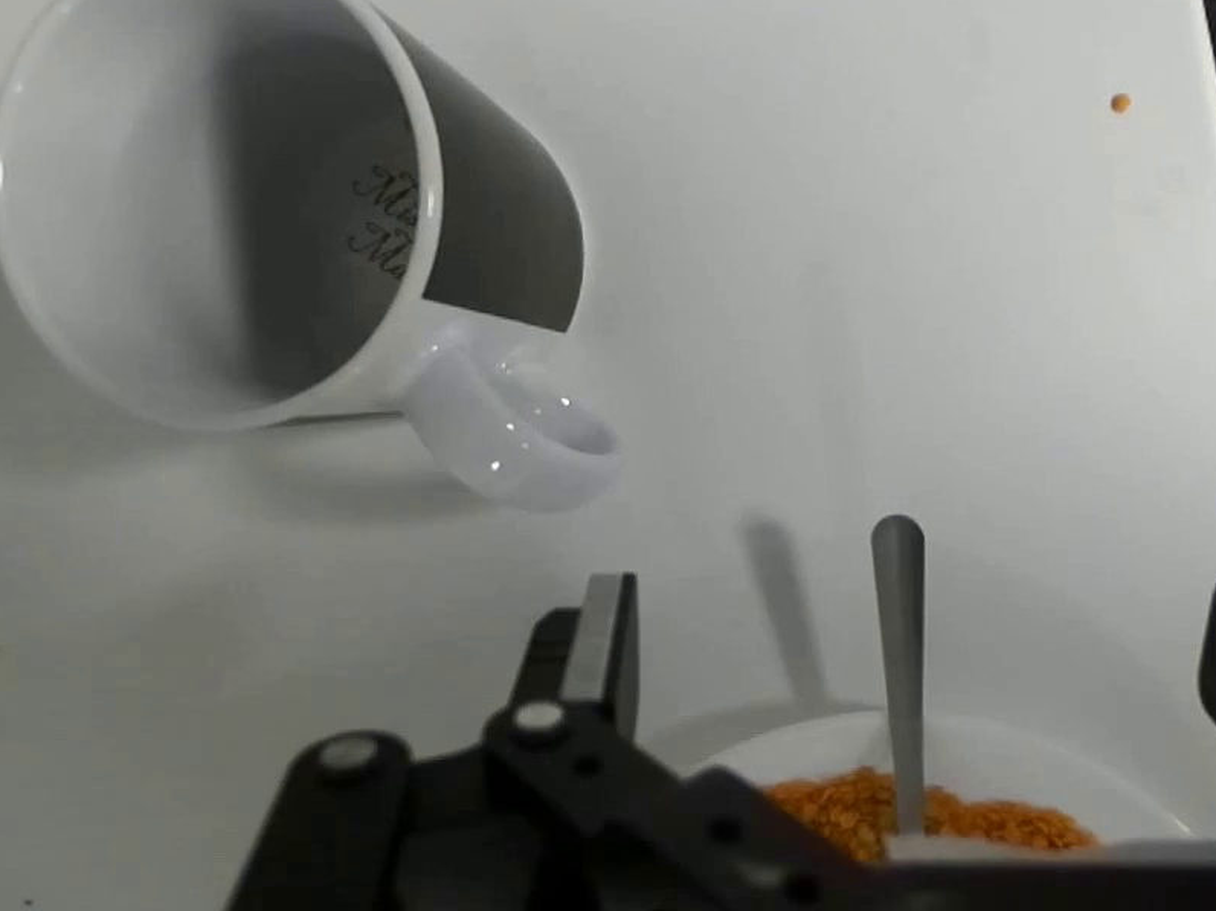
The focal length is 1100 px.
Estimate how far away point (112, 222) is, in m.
0.225
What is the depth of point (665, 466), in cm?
29.2
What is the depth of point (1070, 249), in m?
0.273
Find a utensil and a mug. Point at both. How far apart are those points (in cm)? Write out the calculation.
Utensil: pixel (899, 534), depth ≈ 27.2 cm
Mug: pixel (289, 234), depth ≈ 28.2 cm
Gap across the image ≈ 17.3 cm
Depth gap = 28.2 − 27.2 = 1.0 cm
Total distance = √(gap across the image² + depth gap²) = √(17.3² + 1.0²) = 17.3 cm
